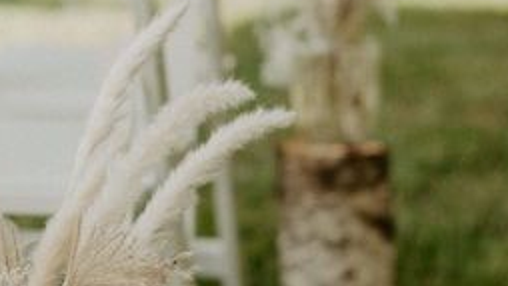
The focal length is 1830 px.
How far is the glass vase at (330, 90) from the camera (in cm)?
366.2
